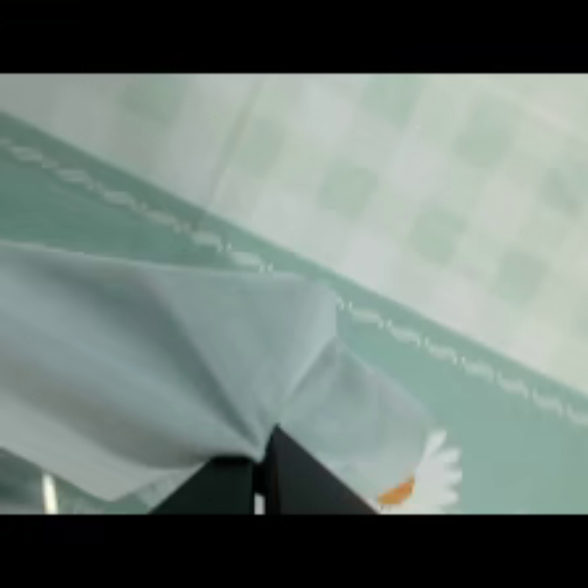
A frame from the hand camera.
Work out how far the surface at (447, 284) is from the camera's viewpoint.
49.3 cm

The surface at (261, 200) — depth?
46.6 cm

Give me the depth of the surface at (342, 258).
48.1 cm

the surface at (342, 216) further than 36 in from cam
nope

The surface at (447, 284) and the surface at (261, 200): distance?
16.8 cm

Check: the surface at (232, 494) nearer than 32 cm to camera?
yep

